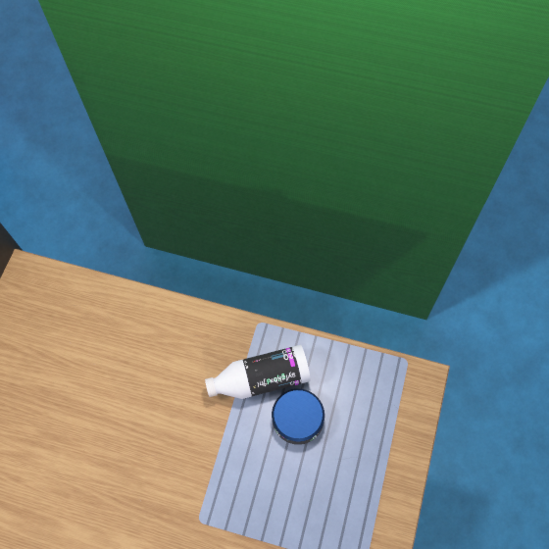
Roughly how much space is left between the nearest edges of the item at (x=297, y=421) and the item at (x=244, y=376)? 0.006 m
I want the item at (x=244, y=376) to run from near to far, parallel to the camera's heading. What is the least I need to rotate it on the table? 79 deg
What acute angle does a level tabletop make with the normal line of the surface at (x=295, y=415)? 90 deg
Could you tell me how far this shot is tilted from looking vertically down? 24 deg
